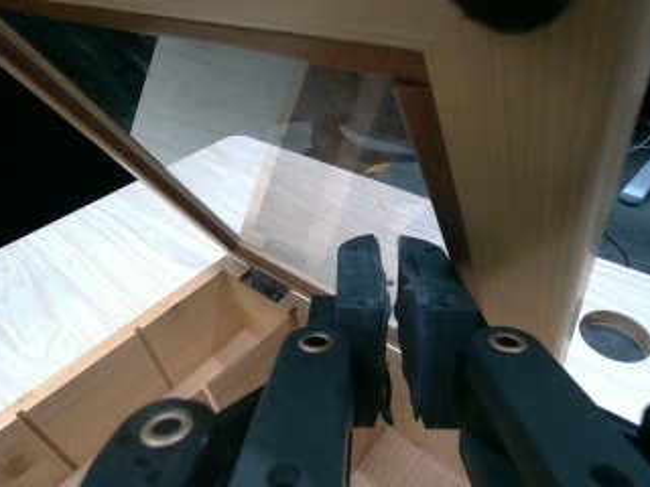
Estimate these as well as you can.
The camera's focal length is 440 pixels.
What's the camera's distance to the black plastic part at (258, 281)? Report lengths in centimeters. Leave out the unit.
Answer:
30.0
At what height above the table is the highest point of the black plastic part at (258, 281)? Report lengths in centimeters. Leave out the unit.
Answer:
7.6
